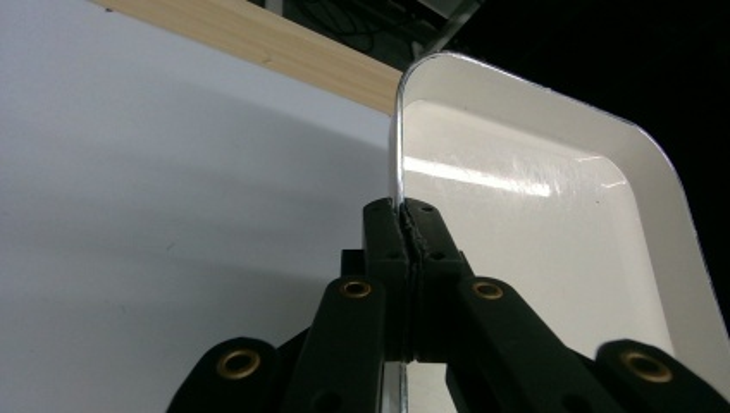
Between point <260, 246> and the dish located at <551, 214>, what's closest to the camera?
The dish located at <551, 214>.
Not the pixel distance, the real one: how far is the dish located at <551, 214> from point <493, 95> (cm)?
5.8 cm.
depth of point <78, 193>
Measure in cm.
16.5 cm.
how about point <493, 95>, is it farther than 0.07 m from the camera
Yes.
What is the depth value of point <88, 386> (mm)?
138 mm.
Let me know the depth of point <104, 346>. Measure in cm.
14.6 cm.
